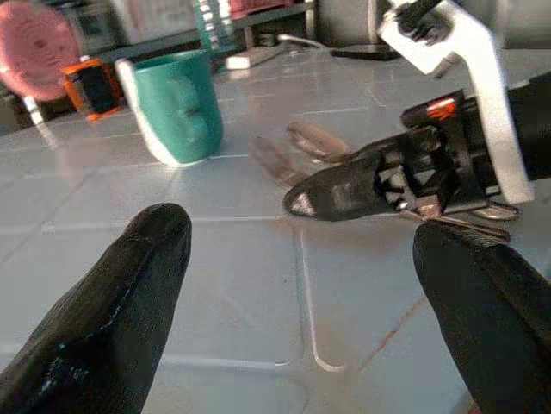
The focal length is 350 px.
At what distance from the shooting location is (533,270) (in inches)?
2.71

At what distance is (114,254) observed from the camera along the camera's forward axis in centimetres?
7.1

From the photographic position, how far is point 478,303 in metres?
0.072

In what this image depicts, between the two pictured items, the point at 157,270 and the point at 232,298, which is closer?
the point at 157,270

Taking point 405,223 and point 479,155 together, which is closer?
point 479,155

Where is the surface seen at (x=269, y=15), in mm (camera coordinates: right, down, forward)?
(-20, -457, 844)

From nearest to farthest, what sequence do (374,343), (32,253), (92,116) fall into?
(374,343) → (32,253) → (92,116)

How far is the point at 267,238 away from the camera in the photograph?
0.213 metres

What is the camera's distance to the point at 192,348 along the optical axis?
0.504ft

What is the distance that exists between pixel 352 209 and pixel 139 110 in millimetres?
218

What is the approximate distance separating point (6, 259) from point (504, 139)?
31.2 centimetres

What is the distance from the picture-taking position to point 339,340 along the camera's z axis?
145 mm

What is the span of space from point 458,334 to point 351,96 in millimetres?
391

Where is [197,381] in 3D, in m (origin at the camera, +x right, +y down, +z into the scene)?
(-0.032, 0.071, 0.140)

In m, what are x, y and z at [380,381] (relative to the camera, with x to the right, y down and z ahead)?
(0.038, 0.065, 0.128)

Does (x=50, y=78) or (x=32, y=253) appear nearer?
(x=32, y=253)

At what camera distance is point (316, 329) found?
0.499ft

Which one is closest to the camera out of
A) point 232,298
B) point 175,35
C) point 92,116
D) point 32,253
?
point 232,298

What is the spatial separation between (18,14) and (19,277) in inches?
19.97

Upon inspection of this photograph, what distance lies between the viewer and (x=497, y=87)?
145 mm

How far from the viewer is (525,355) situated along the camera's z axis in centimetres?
6.0

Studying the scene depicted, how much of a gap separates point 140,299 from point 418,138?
148 mm

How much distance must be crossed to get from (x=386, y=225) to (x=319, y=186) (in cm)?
4.7
